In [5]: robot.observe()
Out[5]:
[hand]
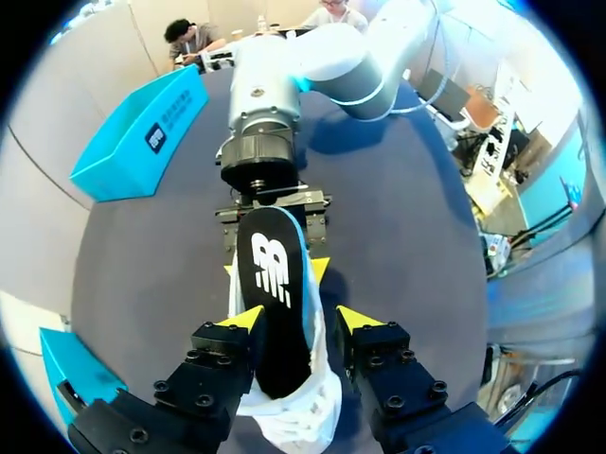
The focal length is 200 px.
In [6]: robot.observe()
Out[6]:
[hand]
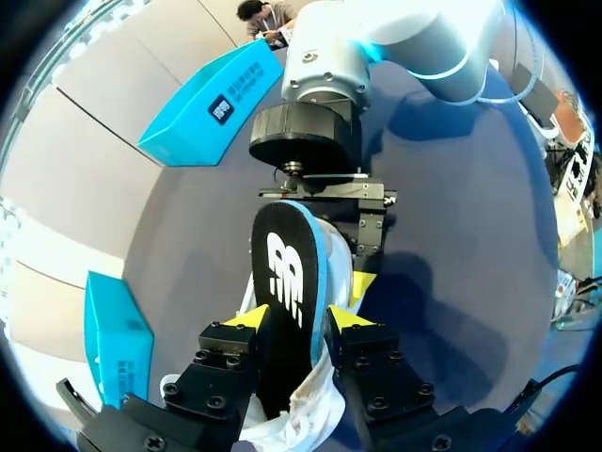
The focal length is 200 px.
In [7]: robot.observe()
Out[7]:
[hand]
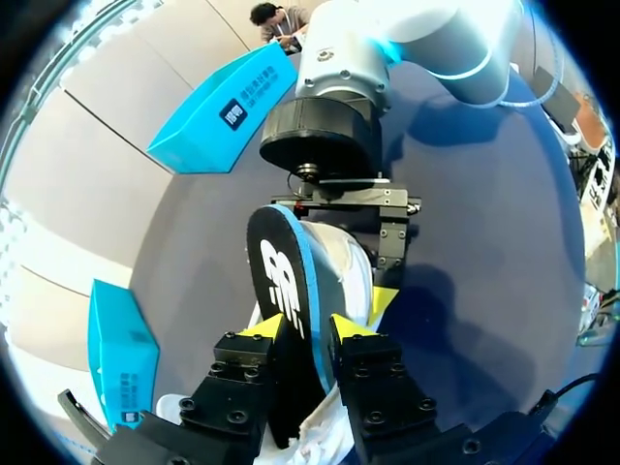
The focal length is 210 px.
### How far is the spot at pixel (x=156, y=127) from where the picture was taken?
110.6 cm

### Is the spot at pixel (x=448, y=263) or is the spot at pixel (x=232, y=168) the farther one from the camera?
the spot at pixel (x=232, y=168)

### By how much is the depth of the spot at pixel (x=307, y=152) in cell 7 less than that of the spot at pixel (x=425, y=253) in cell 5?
14.8 cm

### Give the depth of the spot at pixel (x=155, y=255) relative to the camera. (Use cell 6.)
38.3 cm

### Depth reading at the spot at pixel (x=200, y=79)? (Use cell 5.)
39.4 cm

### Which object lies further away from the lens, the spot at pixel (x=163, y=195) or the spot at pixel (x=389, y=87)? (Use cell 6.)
the spot at pixel (x=163, y=195)

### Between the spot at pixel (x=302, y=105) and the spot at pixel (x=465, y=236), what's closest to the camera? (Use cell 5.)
the spot at pixel (x=465, y=236)

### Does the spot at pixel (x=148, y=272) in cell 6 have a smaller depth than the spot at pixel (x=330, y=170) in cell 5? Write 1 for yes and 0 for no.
0

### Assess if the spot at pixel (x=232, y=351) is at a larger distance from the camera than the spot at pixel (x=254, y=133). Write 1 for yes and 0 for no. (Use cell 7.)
0

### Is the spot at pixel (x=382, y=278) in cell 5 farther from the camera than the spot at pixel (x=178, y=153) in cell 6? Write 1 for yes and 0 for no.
0

